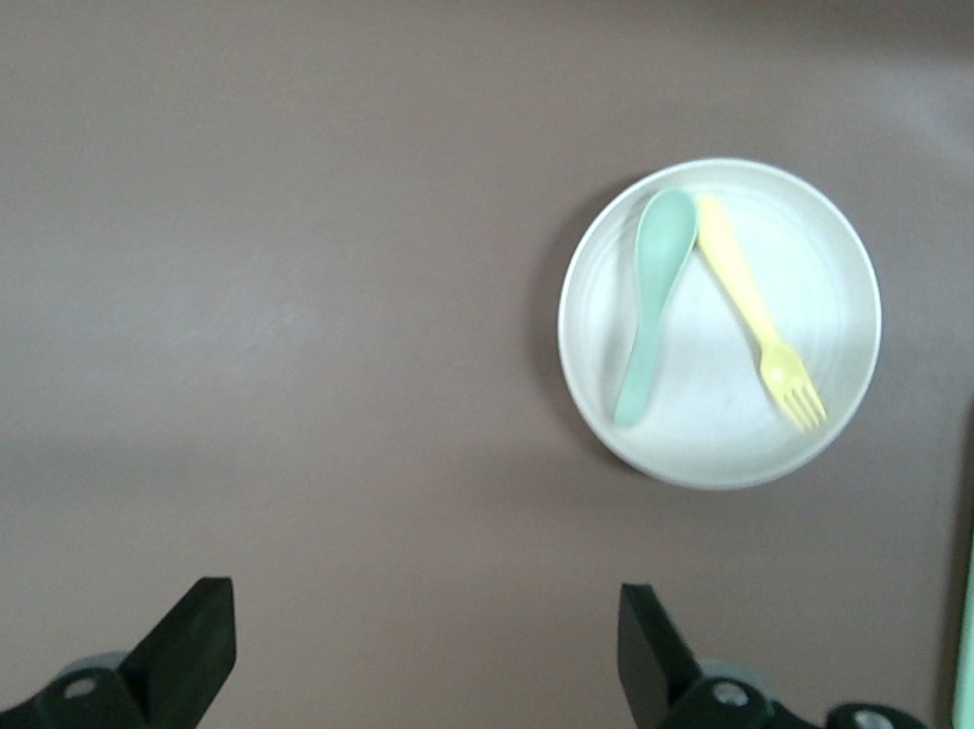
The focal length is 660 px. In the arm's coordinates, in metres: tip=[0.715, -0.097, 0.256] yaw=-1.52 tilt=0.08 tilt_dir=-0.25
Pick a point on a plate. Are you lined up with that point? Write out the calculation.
Plate: pixel (824, 282)
Where the gripper would land: (444, 465)
Error right in the picture ≈ 0.246 m
Error up in the picture ≈ 0.114 m
Picture right, in the arm's axes = (cos(yaw), sin(yaw)) = (cos(-1.52), sin(-1.52)) = (0.051, -0.999)
Picture up, in the arm's axes = (-sin(yaw), cos(yaw)) = (0.999, 0.051)
Move = error right * picture right + error up * picture up = 0.246 * (0.051, -0.999) + 0.114 * (0.999, 0.051) = (0.126, -0.240) m
New position = tip + move = (0.715, -0.097) + (0.126, -0.240) = (0.841, -0.337) m
Length of the move = sqrt(0.126^2 + (-0.240)^2) = 0.271 m
Lined up (within 0.02 m)? 0.271 >= 0.02, so no
